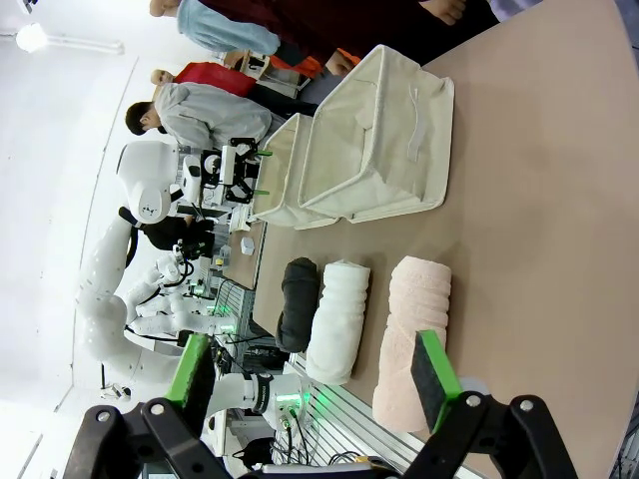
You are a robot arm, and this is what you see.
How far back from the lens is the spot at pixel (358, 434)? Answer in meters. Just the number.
0.79
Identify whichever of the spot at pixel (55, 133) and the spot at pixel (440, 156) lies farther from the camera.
spot at pixel (55, 133)
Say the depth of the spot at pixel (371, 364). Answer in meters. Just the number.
0.58
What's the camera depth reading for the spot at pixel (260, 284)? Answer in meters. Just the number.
1.24
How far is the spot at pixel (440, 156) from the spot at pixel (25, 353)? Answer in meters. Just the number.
5.66
